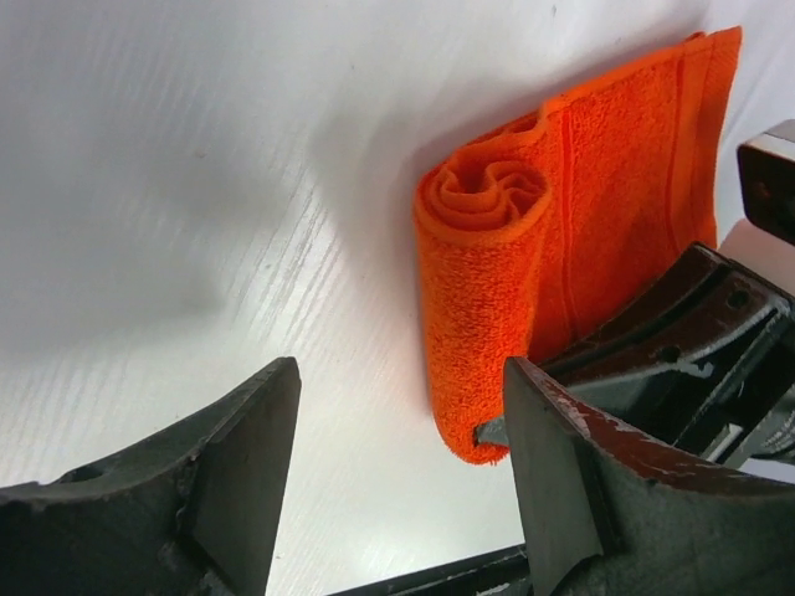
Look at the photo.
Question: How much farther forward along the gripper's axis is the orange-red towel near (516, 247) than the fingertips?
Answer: 3.6 centimeters

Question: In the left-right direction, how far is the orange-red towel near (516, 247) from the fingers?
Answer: 3.6 centimeters right

